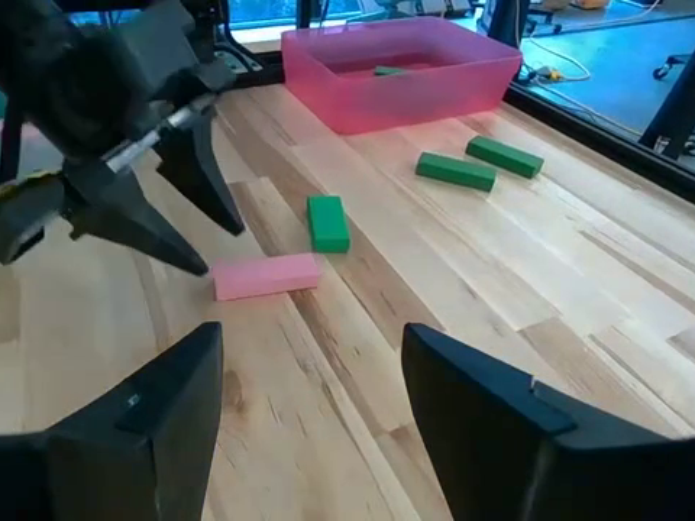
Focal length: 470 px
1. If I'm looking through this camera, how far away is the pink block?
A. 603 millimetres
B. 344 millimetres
B.
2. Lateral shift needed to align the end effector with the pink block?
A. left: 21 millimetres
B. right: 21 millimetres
A.
